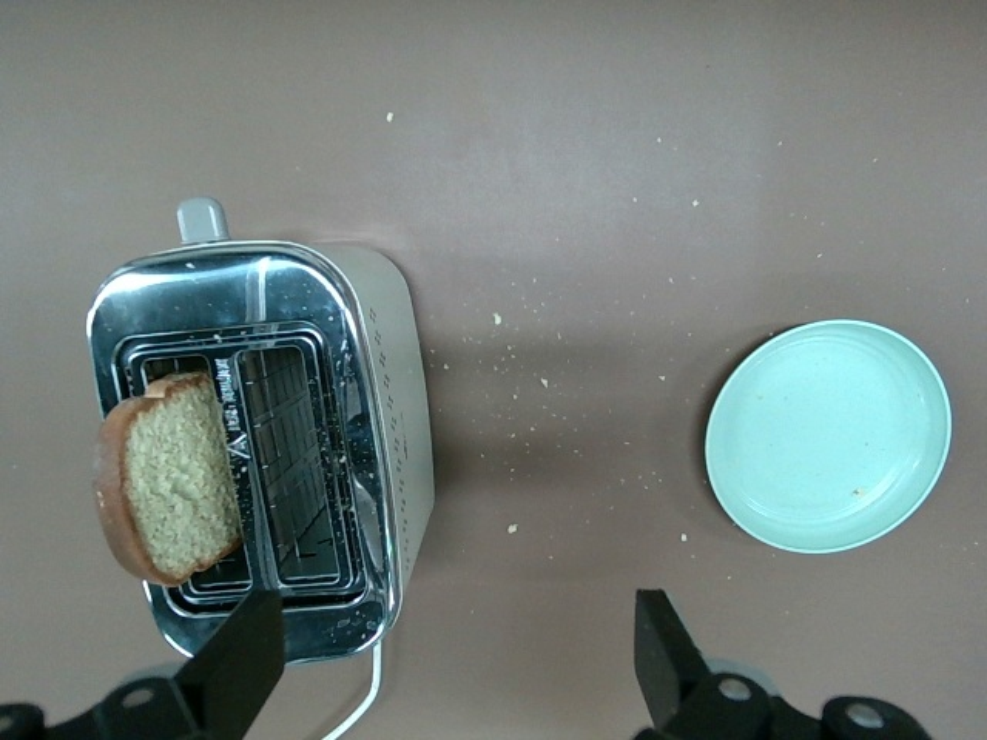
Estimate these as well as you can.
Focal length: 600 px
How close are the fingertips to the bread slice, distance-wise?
It's 21.4 cm.
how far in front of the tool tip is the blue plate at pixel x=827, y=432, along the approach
33.9 cm from the fingertips.
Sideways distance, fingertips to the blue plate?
I'd say 28.8 cm right.
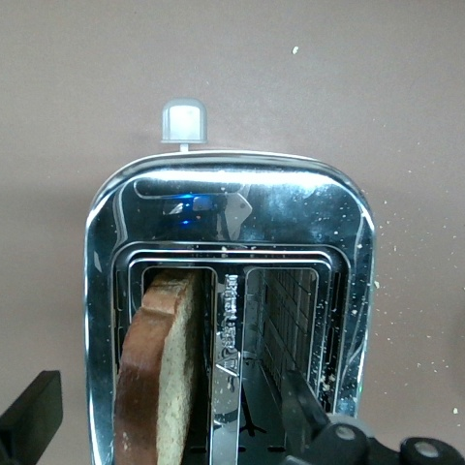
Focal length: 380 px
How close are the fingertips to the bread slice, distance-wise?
It's 1.6 cm.
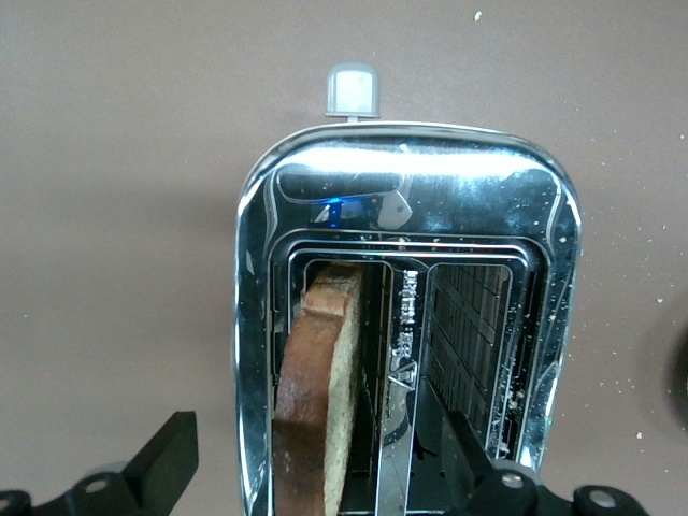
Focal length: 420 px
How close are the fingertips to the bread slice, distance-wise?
It's 3.3 cm.
